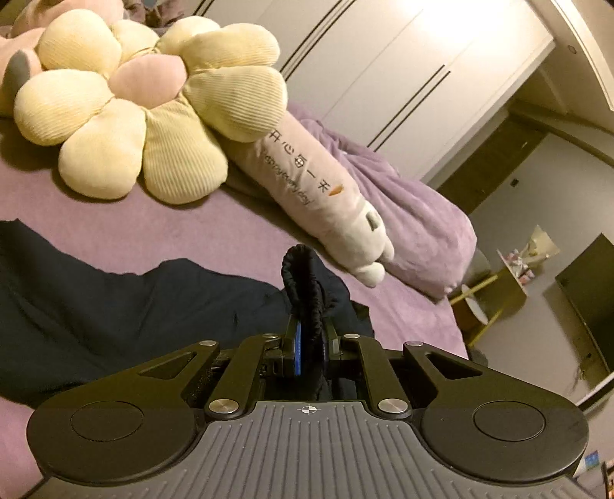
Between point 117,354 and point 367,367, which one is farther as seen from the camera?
point 117,354

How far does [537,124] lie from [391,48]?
7.685 ft

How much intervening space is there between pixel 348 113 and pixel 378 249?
1.529m

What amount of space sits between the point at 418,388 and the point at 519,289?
8.172 feet

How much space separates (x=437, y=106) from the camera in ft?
5.665

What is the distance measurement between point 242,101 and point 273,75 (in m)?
0.077

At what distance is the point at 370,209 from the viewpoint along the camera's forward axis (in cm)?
63.2

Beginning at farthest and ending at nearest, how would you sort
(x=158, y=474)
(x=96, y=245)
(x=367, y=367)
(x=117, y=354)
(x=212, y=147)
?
(x=212, y=147)
(x=96, y=245)
(x=117, y=354)
(x=367, y=367)
(x=158, y=474)

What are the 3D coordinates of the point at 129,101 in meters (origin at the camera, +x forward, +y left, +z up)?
(0.371, 0.318, 0.266)

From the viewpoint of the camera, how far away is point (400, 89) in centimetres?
168.6

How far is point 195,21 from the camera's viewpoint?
16.91 inches

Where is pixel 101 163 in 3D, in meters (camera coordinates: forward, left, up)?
(0.317, 0.306, 0.132)

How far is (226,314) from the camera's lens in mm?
337

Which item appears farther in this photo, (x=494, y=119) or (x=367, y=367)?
(x=494, y=119)

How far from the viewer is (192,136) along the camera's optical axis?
0.425 metres

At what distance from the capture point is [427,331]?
70.3cm

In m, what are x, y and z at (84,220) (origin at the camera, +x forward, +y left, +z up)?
(0.308, 0.320, 0.048)

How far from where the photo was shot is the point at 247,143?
1.641 feet

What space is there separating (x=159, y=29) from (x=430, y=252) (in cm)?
96.2

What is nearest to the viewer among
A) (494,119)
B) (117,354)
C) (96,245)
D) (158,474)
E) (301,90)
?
(158,474)

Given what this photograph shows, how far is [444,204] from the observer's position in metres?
0.826

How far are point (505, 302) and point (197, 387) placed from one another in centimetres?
248.9

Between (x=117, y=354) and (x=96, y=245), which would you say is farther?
(x=96, y=245)
